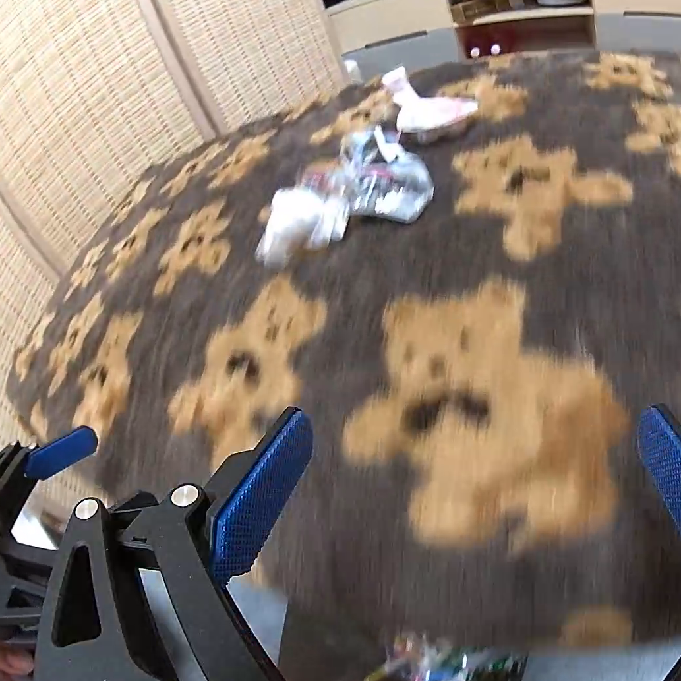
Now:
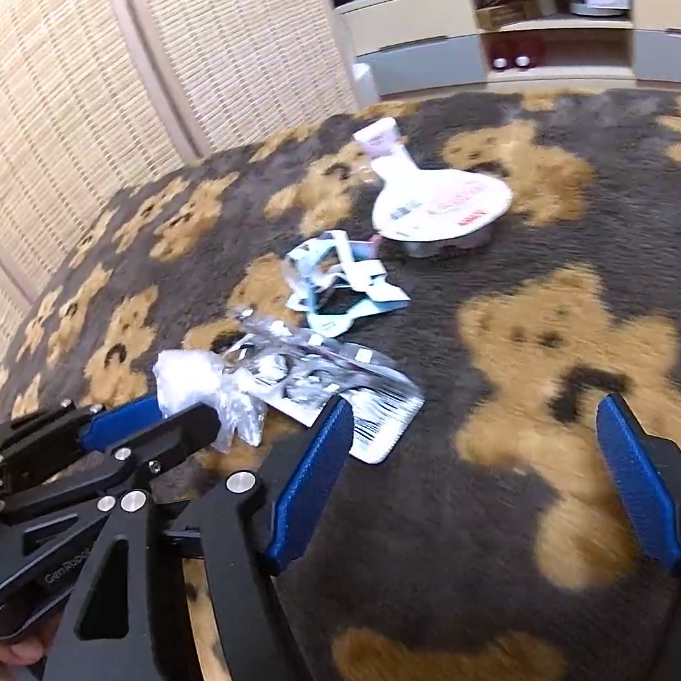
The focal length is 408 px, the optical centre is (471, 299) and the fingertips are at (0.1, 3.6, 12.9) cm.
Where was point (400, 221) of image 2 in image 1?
[413, 123]
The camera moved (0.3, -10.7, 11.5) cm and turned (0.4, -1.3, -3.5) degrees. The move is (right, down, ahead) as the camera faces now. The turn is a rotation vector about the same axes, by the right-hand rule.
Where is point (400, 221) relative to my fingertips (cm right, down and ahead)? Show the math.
Same point in image 1: (413, 123)
Lens distortion: too large to triangulate
Depth by eye ≈ 19.9 cm
Right of the camera ≈ -3.6 cm
Down from the camera ≈ -3.9 cm
Offset = (right, down, depth) - fingertips = (-3.6, -3.9, 19.9) - (0.1, 3.6, 12.9) = (-3.7, -7.5, 7.0) cm
Between the fingers? no
